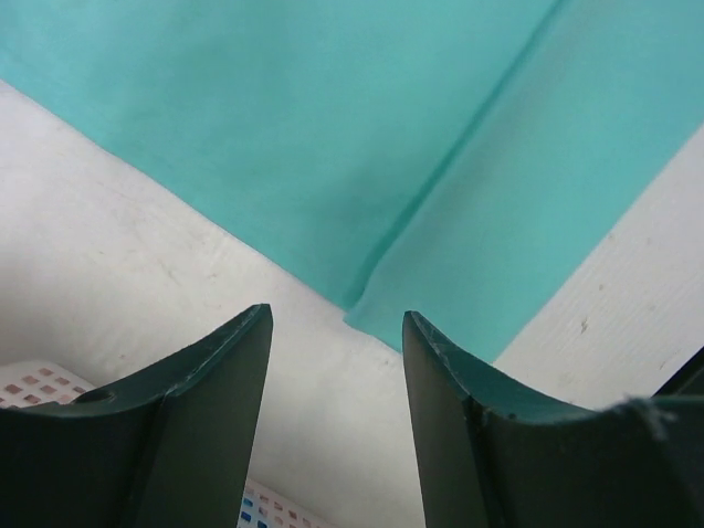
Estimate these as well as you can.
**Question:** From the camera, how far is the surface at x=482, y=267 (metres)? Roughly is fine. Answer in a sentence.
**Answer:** The surface at x=482, y=267 has a depth from the camera of 0.24 m.

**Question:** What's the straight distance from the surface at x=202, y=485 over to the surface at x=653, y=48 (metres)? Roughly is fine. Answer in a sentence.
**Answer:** The direct distance between the surface at x=202, y=485 and the surface at x=653, y=48 works out to 0.27 m.

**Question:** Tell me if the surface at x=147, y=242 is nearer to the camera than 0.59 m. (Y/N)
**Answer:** Y

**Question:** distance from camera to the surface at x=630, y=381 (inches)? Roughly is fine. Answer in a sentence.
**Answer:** Along the camera's viewing axis, the surface at x=630, y=381 is 10 in out.

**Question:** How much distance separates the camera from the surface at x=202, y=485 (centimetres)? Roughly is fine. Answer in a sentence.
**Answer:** Measured from the camera, the surface at x=202, y=485 is 9 cm away.

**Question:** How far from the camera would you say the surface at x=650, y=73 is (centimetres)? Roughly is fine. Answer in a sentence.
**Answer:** The estimated depth of the surface at x=650, y=73 from the camera is 22 cm.

